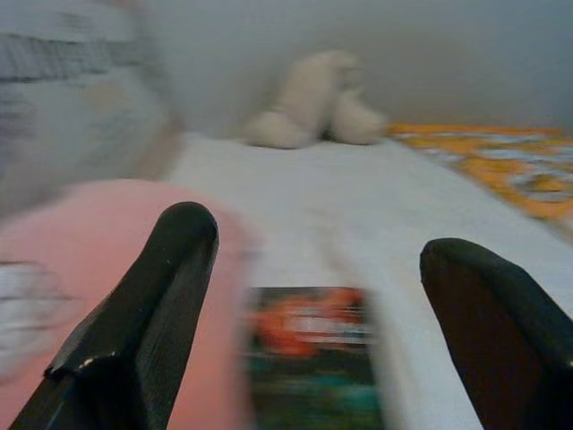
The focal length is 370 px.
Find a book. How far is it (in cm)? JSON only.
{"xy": [309, 363], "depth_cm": 36.2}
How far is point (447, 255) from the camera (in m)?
0.090
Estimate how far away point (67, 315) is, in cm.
21.4
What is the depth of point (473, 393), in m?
0.080
